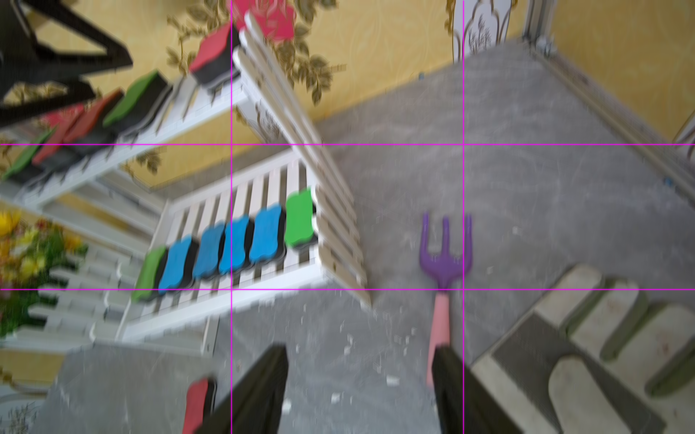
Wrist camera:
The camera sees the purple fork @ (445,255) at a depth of 35.5cm.
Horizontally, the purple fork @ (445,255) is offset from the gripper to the right.
